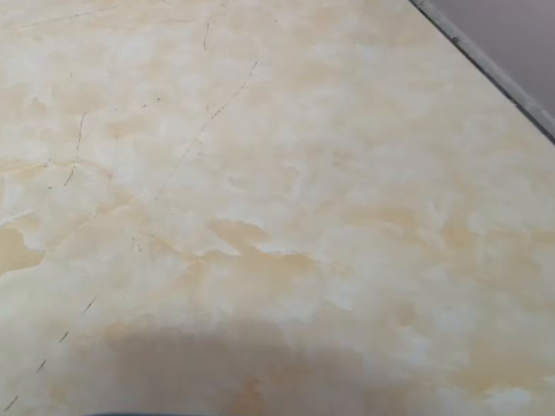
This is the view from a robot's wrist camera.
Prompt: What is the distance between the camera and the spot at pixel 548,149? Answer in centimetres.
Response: 30.1 centimetres.

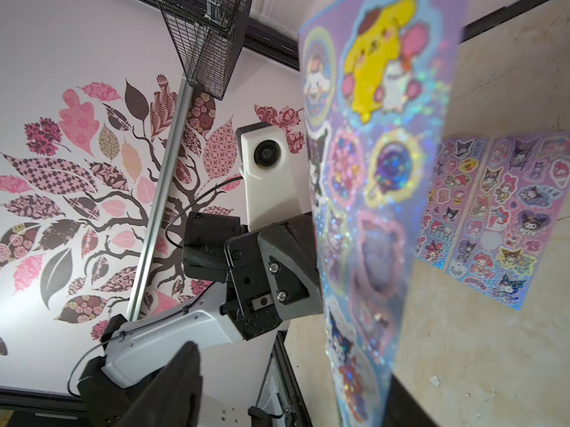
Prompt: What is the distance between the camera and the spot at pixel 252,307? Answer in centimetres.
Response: 22.4 centimetres.

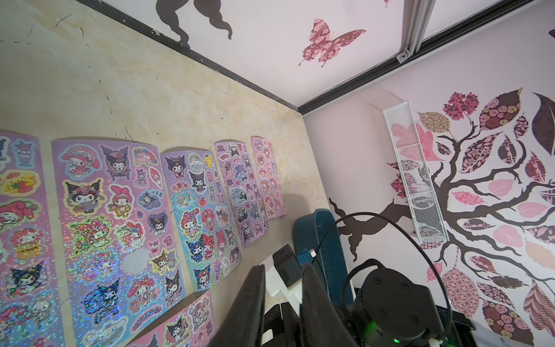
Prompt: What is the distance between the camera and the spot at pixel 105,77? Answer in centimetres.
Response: 21.1 centimetres.

